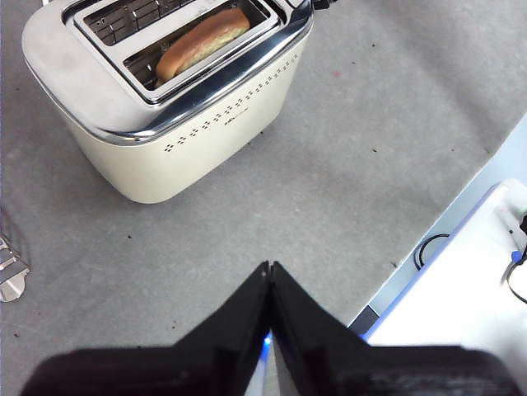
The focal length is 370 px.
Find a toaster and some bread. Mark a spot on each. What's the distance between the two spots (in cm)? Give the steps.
Toaster: at (152, 138), depth: about 29.6 cm
Bread: at (215, 32), depth: about 32.1 cm
Gap in the image plane: about 10.5 cm
Depth gap = 32.1 - 29.6 = 2.5 cm
Straight-line distance = sqrt(gap in the image plane^2 + depth gap^2) = sqrt(10.5^2 + 2.5^2) = 10.8 cm
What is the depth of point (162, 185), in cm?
39.8
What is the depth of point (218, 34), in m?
0.321
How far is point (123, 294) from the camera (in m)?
0.418
